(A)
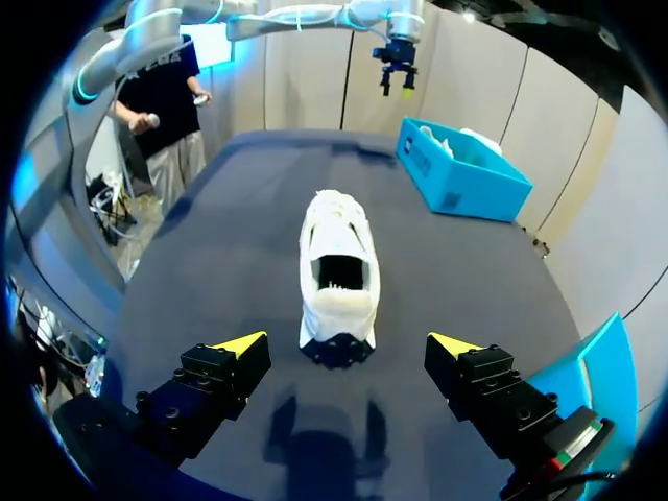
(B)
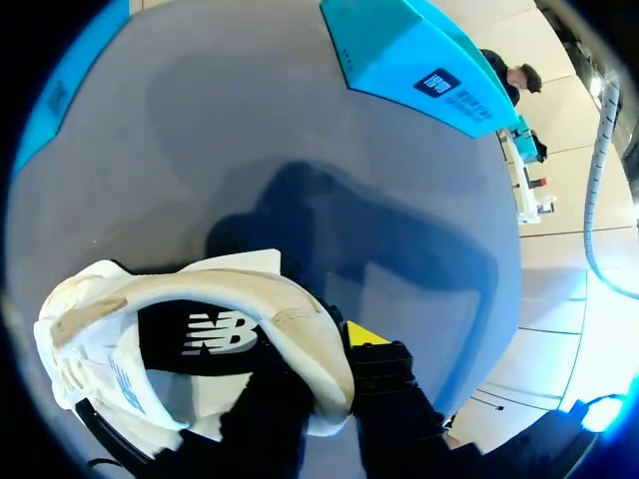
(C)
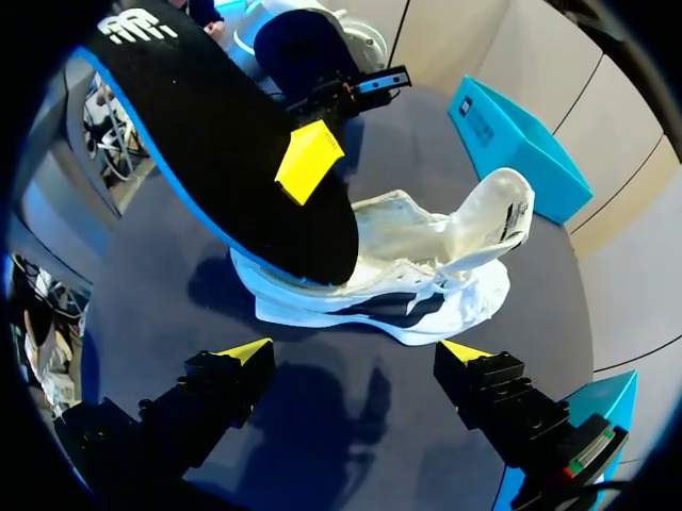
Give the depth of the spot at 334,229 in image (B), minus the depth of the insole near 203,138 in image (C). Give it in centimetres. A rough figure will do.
14 centimetres
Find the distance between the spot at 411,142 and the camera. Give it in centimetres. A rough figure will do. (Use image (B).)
26 centimetres
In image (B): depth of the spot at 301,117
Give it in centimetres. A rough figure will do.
18 centimetres
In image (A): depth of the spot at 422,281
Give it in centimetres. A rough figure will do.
35 centimetres
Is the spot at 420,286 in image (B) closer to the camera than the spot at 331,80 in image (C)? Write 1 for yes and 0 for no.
0
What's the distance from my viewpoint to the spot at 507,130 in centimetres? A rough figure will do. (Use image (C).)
28 centimetres
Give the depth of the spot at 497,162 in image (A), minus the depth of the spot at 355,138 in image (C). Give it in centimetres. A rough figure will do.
19 centimetres
